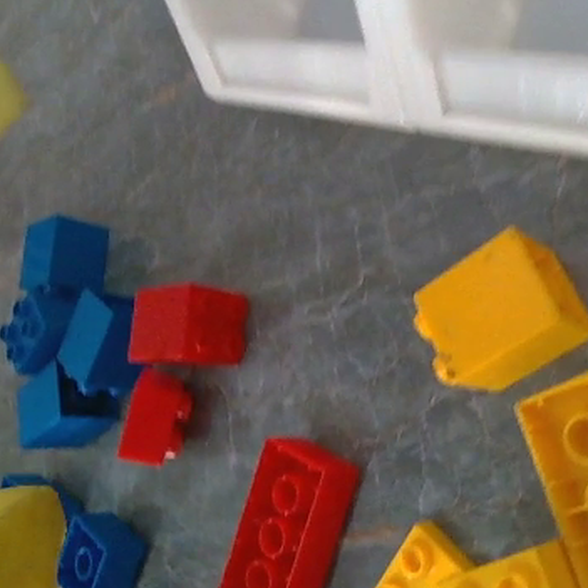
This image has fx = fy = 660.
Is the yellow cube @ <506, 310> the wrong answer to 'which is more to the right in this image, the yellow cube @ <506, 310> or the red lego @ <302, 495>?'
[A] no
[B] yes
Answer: A
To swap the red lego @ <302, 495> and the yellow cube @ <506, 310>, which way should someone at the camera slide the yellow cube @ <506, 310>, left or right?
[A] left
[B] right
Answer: A
